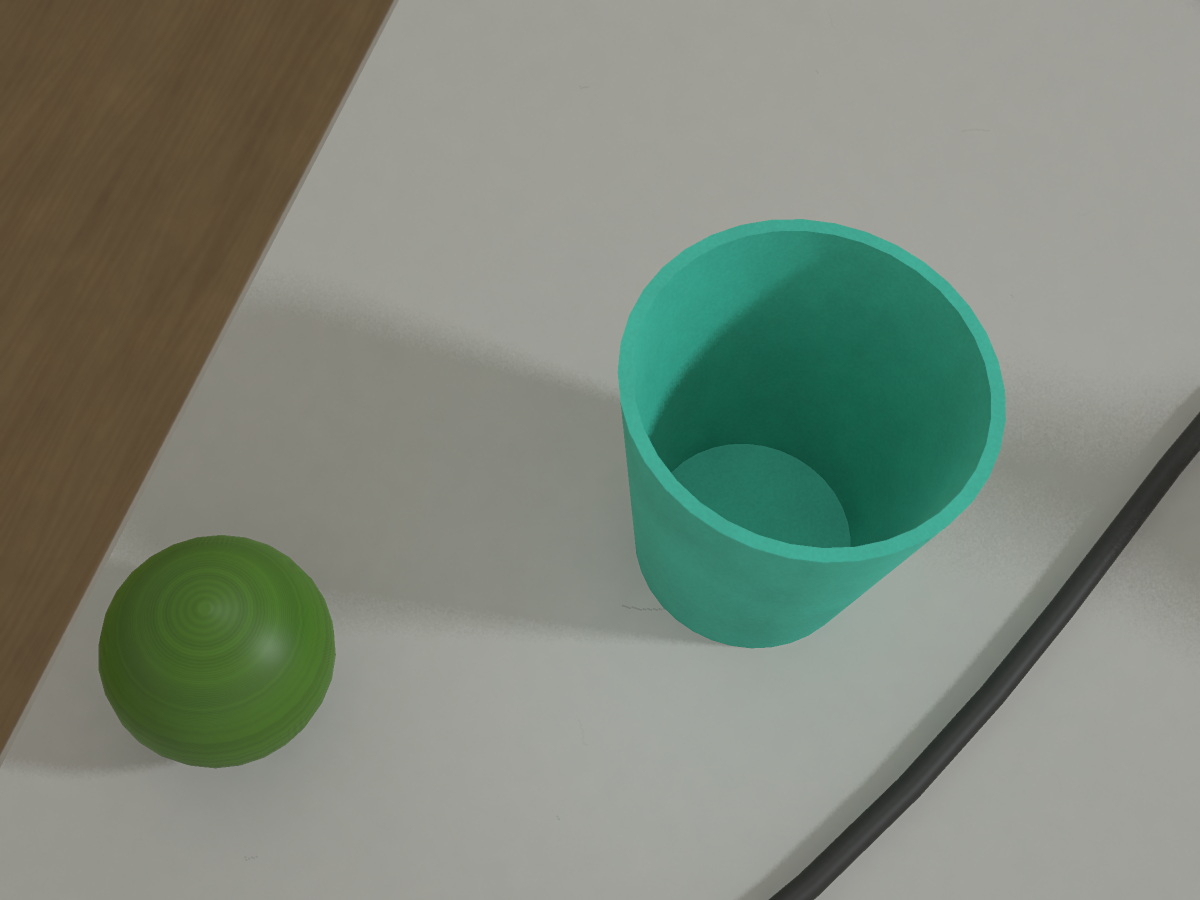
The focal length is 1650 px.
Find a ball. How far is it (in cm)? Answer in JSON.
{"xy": [216, 651], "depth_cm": 33.0}
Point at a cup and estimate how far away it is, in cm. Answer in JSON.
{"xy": [798, 423], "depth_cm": 40.1}
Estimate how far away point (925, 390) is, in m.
0.362
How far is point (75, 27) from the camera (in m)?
1.594
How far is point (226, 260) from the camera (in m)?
1.490
